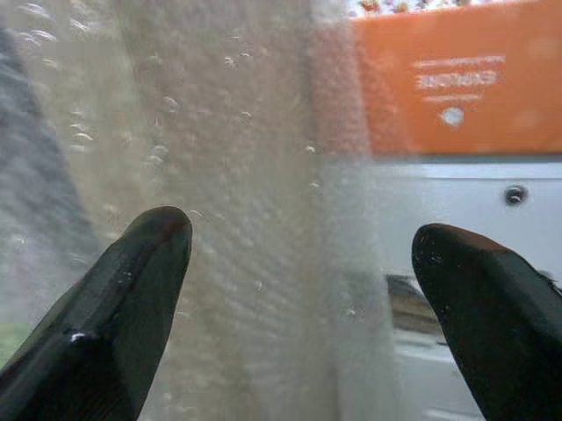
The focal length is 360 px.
nearer to lens (the spot at (458,336) / the spot at (403,91)) ... spot at (458,336)
camera proximity the spot at (543,166) vs the spot at (147,241) ... spot at (147,241)
the spot at (471,56) distance from viewpoint (mm) ... 316
the spot at (474,27) range from camera (mm) ... 304
